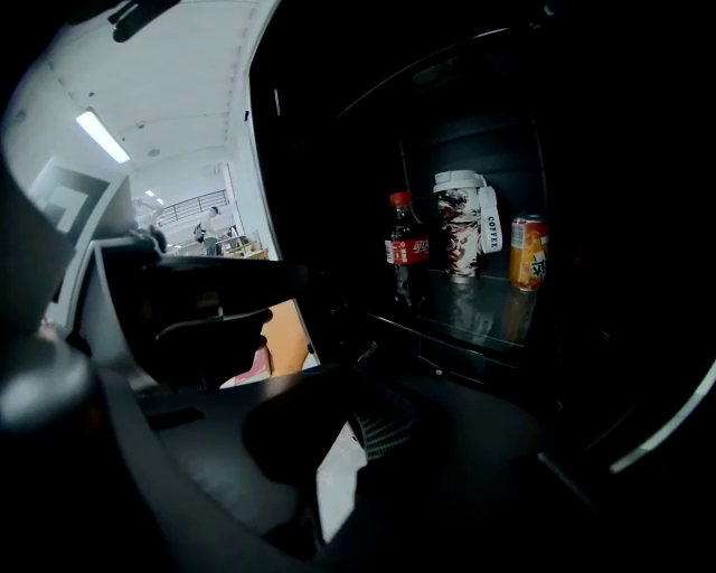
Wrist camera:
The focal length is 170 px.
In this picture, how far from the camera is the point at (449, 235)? 10.4 in
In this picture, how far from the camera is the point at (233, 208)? 112.2 in
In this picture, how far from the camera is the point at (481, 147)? 8.3 in
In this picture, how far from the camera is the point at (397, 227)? 8.3 in
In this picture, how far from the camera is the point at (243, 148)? 73.4 in
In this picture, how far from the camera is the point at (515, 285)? 8.8 in
